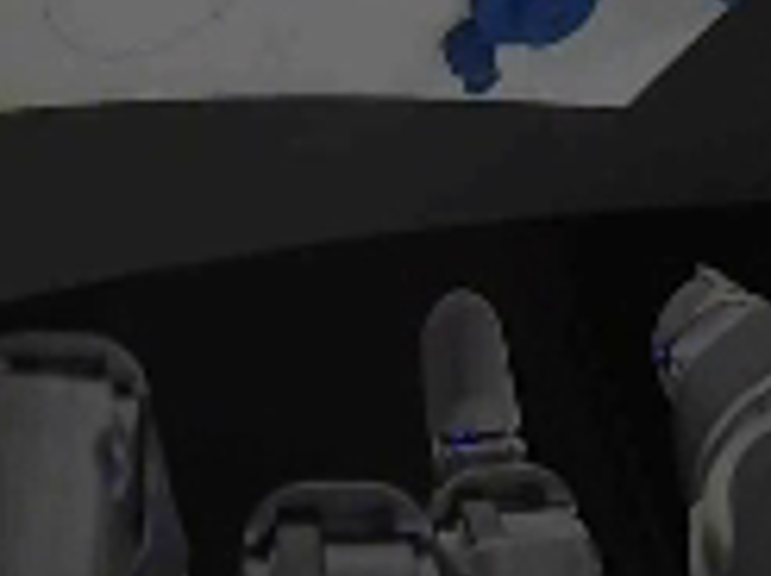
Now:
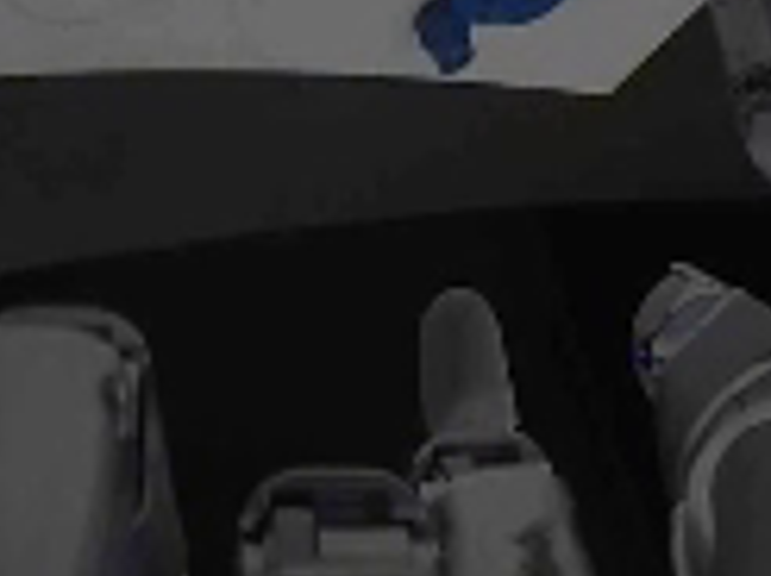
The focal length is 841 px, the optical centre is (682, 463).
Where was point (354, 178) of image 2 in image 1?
[381, 195]
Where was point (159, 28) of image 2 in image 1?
[201, 58]
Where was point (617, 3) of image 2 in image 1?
[634, 23]
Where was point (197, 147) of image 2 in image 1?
[233, 169]
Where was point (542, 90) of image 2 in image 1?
[562, 106]
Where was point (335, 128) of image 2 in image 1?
[364, 148]
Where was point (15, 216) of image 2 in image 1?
[58, 238]
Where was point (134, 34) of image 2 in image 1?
[177, 65]
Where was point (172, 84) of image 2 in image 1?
[211, 111]
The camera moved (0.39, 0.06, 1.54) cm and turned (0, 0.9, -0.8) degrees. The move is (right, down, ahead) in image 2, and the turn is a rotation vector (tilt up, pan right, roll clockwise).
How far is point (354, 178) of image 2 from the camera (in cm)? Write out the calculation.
In image 1: (381, 195)
Lens distortion: too large to triangulate
Depth ≈ 40.4 cm
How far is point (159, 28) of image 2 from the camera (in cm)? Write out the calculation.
In image 1: (201, 58)
Lens distortion: too large to triangulate
Depth ≈ 23.0 cm
